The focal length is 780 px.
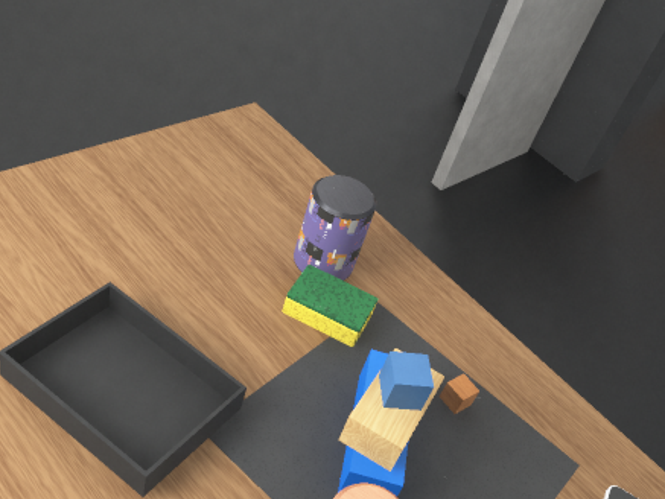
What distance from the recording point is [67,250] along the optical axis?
0.861m

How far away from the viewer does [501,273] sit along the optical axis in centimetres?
209.0

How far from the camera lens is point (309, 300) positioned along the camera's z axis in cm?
84.8

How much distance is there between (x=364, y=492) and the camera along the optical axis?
23.30 inches

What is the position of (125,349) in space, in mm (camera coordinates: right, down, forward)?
(-206, 100, 781)

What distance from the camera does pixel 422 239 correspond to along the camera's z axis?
2.110 metres

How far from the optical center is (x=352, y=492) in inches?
23.20

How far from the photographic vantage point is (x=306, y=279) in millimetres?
871

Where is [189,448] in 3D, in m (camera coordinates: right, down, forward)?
(-0.129, 0.180, 0.704)

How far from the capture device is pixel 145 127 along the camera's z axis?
2169 mm

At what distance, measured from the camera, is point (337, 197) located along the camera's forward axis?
86.3 centimetres

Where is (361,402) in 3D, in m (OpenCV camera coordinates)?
(0.026, 0.139, 0.699)
